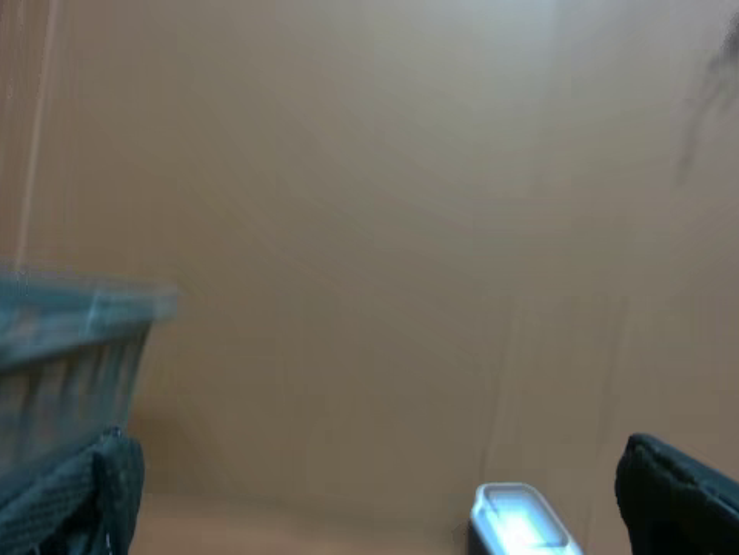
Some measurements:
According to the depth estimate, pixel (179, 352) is sixty-five centimetres from the camera.
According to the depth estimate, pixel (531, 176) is sixty-three centimetres from the camera.
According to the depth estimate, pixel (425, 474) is sixty-four centimetres from the camera.
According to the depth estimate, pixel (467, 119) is sixty-three centimetres from the camera.
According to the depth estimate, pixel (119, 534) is nine centimetres from the camera.
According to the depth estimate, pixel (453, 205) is sixty-three centimetres from the camera.
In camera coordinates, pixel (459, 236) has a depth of sixty-three centimetres.
